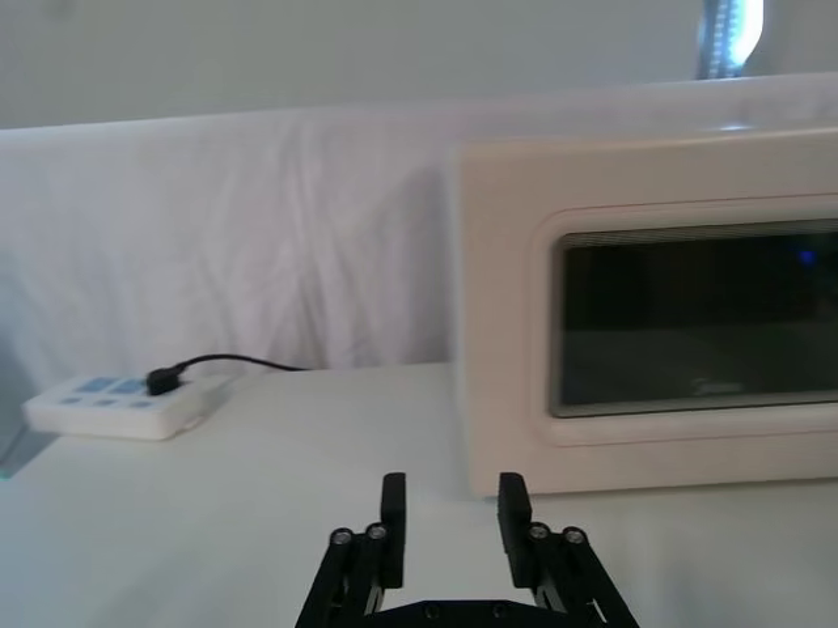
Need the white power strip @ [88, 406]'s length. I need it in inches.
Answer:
7.3 in
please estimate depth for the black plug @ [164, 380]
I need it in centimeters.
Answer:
52.8 cm
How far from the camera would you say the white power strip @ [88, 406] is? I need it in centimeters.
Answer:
51.2 cm
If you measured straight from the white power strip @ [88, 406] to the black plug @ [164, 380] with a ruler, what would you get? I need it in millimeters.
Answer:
75 mm
